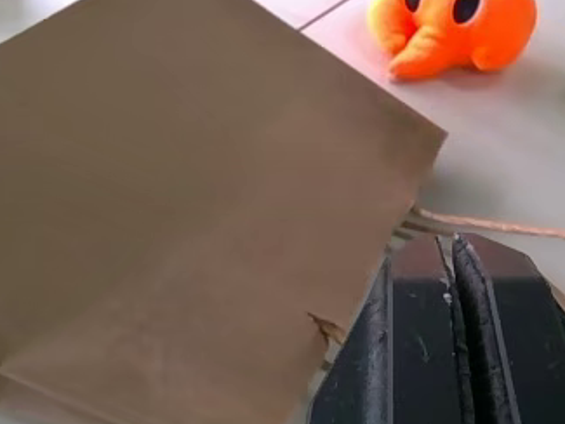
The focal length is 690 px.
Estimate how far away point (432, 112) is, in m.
0.377
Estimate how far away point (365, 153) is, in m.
0.306
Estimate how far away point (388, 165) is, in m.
0.307
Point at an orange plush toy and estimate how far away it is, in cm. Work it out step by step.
Position in the image: (440, 18)
Opposite edges: (371, 28), (535, 7)
Size in the image = √((535 - 371)² + (28 - 7)²) = 165 px
Real size ≈ 9.6 cm
Depth = focal length · real size / size in the image = 690 · 9.6 / 165 = 40.1 cm
